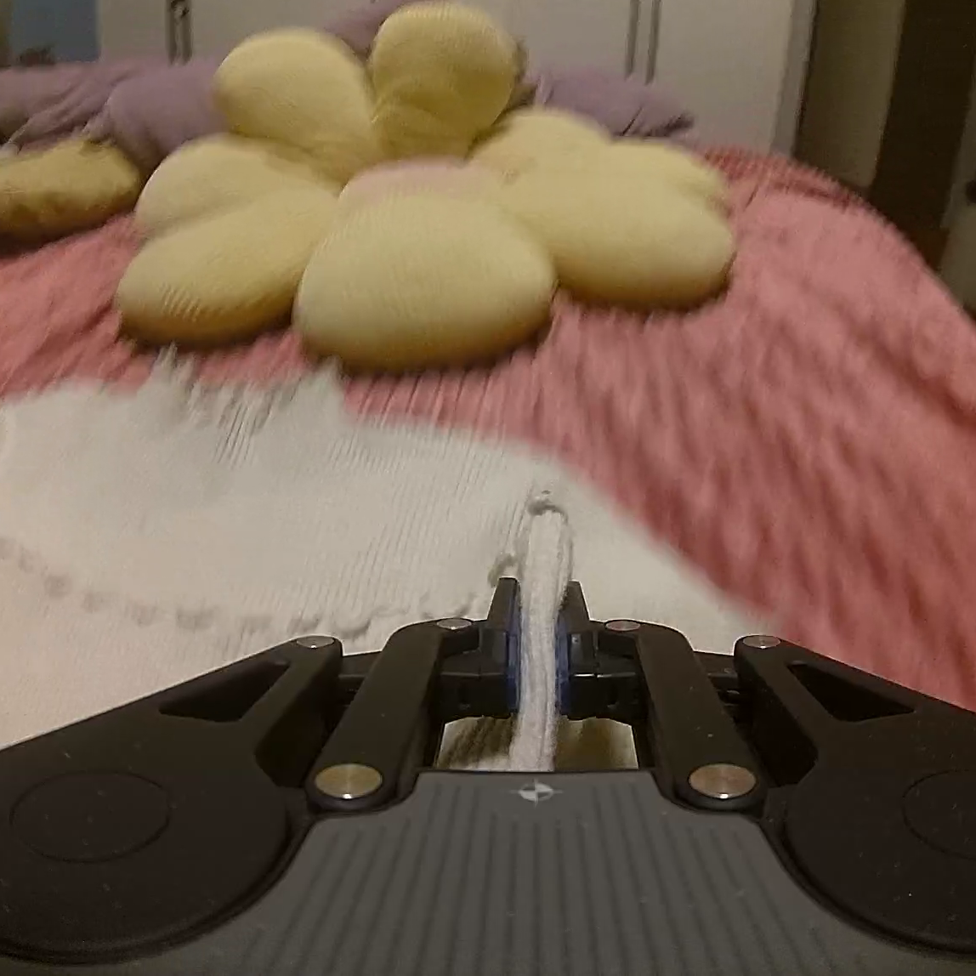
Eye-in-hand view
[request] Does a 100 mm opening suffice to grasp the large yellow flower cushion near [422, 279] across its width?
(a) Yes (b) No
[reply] (b) No
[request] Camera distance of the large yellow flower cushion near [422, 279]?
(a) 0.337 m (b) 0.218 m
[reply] (a) 0.337 m
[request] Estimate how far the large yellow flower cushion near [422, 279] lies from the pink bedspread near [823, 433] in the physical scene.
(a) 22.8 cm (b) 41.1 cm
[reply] (a) 22.8 cm
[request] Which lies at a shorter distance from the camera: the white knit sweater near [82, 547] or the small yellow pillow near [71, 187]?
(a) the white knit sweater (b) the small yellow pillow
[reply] (a) the white knit sweater
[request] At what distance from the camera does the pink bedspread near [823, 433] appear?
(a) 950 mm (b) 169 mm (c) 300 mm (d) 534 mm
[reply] (c) 300 mm
